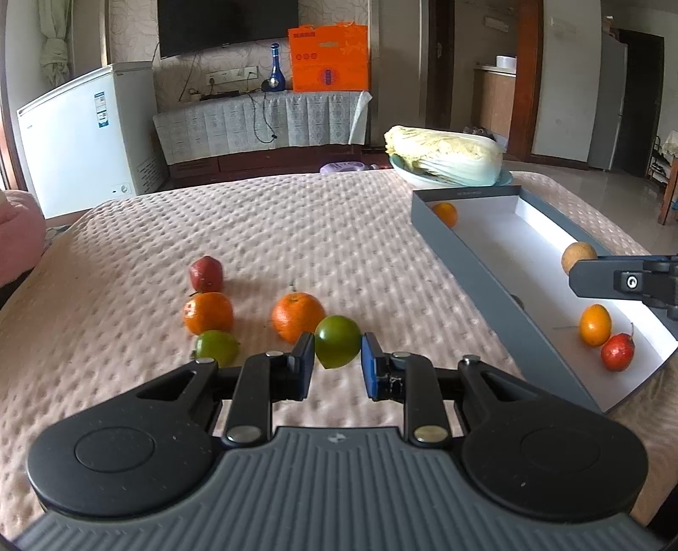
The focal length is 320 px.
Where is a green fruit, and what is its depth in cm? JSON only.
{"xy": [337, 333], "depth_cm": 15.1}
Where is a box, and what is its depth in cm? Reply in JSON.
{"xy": [330, 58], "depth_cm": 139.7}
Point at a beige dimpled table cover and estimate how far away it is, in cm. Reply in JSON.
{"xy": [93, 326], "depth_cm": 23.3}
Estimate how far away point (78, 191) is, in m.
1.37
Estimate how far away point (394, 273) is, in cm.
29.6
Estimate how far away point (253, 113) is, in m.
1.53
